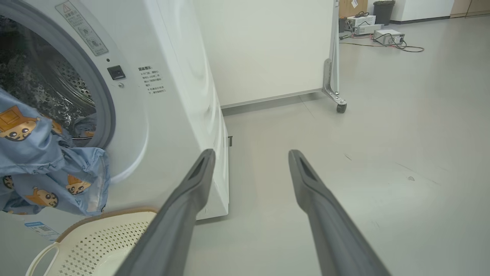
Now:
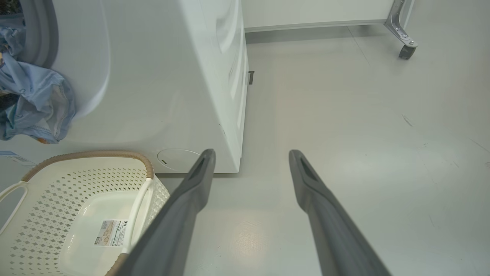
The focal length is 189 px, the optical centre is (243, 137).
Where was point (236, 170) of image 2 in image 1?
[226, 212]
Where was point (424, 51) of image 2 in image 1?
[354, 105]
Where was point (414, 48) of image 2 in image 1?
[345, 105]
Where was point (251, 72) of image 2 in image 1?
[230, 137]
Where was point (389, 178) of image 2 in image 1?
[340, 201]
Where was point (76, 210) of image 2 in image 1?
[92, 268]
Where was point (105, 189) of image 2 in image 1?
[118, 246]
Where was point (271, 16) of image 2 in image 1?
[240, 96]
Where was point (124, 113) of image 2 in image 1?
[147, 177]
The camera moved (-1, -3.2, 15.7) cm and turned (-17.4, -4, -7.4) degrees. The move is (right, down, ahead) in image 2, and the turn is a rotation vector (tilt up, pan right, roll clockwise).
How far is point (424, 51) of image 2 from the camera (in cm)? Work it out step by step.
Same point in image 1: (354, 105)
Lens distortion: too large to triangulate
Depth ≈ 64.5 cm
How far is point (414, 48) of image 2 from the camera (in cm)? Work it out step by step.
Same point in image 1: (345, 105)
Lens distortion: too large to triangulate
Depth ≈ 59.7 cm
